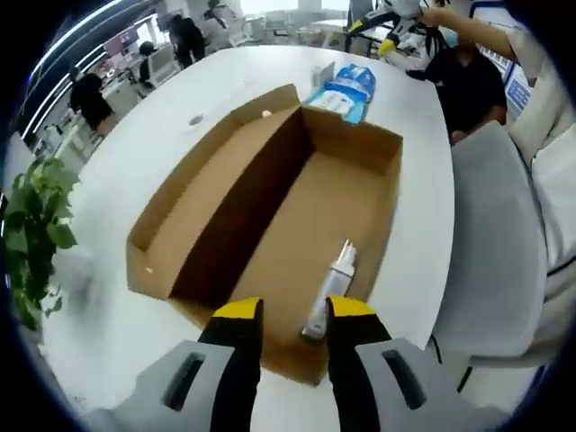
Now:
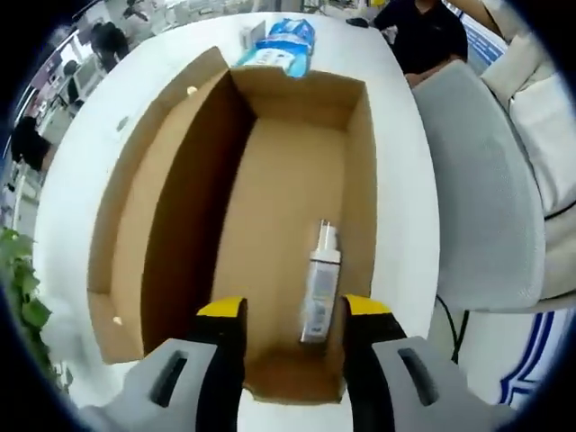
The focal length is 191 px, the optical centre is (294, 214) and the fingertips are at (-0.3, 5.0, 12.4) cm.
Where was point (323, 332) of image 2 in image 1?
[322, 330]
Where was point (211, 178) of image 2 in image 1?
[269, 188]
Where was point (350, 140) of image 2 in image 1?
[385, 183]
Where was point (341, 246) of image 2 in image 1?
[357, 264]
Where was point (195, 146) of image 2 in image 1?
[264, 162]
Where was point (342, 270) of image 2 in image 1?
[352, 283]
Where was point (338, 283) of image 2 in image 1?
[347, 292]
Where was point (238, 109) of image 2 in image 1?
[301, 138]
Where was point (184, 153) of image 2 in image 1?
[255, 165]
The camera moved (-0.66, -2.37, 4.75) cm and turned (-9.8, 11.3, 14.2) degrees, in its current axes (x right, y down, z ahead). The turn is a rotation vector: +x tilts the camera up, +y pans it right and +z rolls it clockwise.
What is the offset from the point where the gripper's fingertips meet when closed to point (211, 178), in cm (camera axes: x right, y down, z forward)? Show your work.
In image 1: (269, 188)
Lens distortion: too large to triangulate
Estimated depth ≈ 18.4 cm
Right of the camera ≈ -8.7 cm
Down from the camera ≈ -3.8 cm
From the fingertips = (right, down, depth) − fingertips = (-8.7, -3.8, 18.4) − (-0.3, 5.0, 12.4) = (-8.4, -8.8, 6.0) cm
If I closed now, would that point be between the fingertips? no
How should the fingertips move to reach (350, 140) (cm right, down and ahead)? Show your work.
In image 1: (385, 183)
Lens distortion: too large to triangulate
Estimated depth ≈ 20.9 cm
Right of the camera ≈ 6.7 cm
Down from the camera ≈ -8.8 cm
From the fingertips = (right, down, depth) − fingertips = (6.7, -8.8, 20.9) − (-0.3, 5.0, 12.4) = (7.0, -13.8, 8.5) cm
If I closed now, would that point be between the fingertips? no
